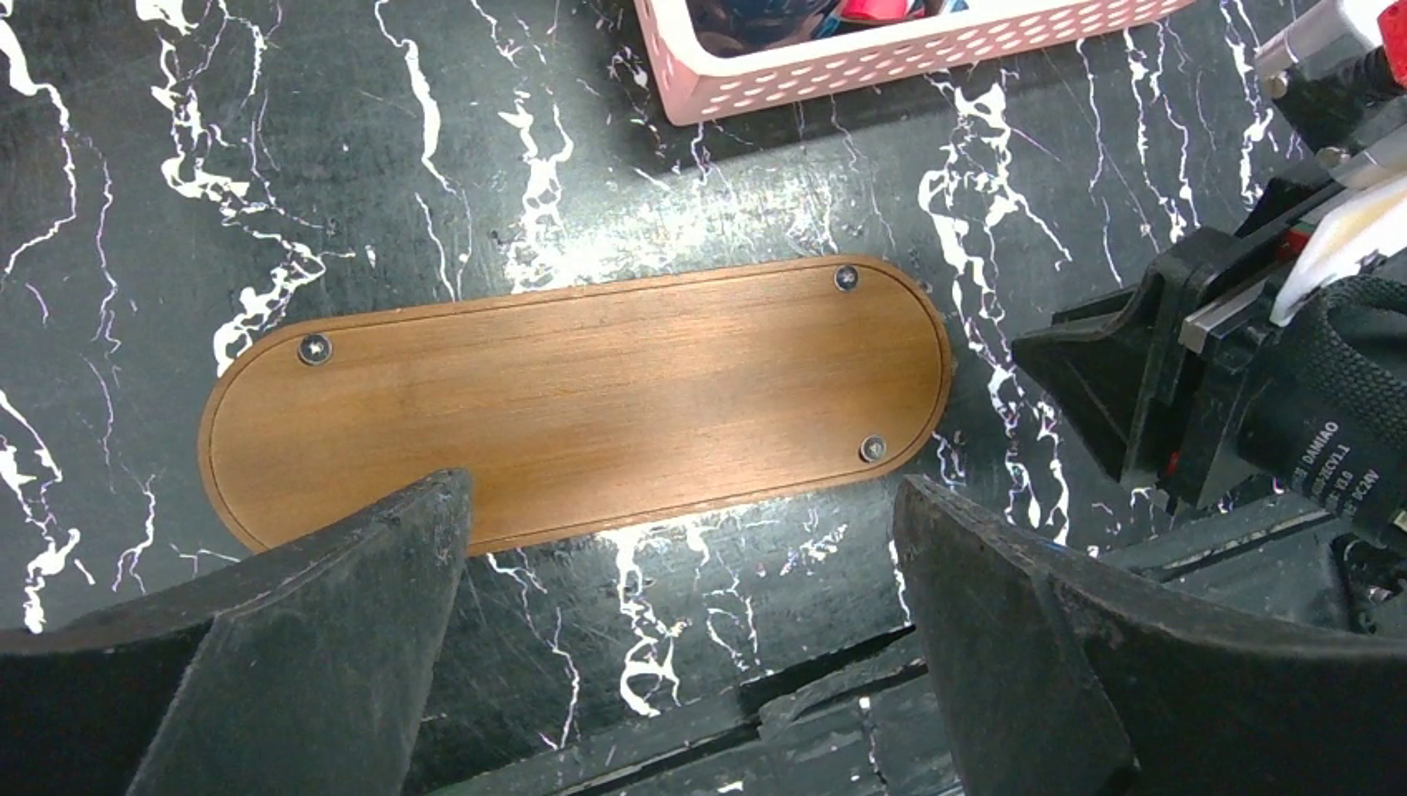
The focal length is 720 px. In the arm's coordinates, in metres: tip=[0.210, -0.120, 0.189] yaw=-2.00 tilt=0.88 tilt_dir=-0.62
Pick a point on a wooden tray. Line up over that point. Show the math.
Wooden tray: at (632, 402)
Spot straight below the gripper: (606, 440)
Error right in the picture ≈ 0.011 m
Error up in the picture ≈ 0.016 m
Picture right, in the arm's axes = (cos(yaw), sin(yaw)) = (cos(-2.00), sin(-2.00)) = (-0.416, -0.909)
Picture up, in the arm's axes = (-sin(yaw), cos(yaw)) = (0.909, -0.416)
Move = error right × picture right + error up × picture up = 0.011 × (-0.416, -0.909) + 0.016 × (0.909, -0.416) = (0.010, -0.017) m
New position = tip + move = (0.210, -0.120) + (0.010, -0.017) = (0.220, -0.137) m
Length of the move = √(0.010² + (-0.017)²) = 0.01972 m
Lined up before moving (within 0.02 m)? 0.01972 < 0.02, so yes
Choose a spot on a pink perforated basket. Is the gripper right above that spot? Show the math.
Pink perforated basket: at (715, 87)
Spot straight below the gripper: (606, 440)
Error right in the picture ≈ 0.036 m
Error up in the picture ≈ 0.131 m
Picture right, in the arm's axes = (cos(yaw), sin(yaw)) = (cos(-2.00), sin(-2.00)) = (-0.416, -0.909)
Picture up, in the arm's axes = (-sin(yaw), cos(yaw)) = (0.909, -0.416)
Move = error right × picture right + error up × picture up = 0.036 × (-0.416, -0.909) + 0.131 × (0.909, -0.416) = (0.104, -0.087) m
New position = tip + move = (0.210, -0.120) + (0.104, -0.087) = (0.314, -0.207) m
Length of the move = √(0.104² + (-0.087)²) = 0.136 m
Lined up (within 0.02 m)? 0.136 ≥ 0.02, so no
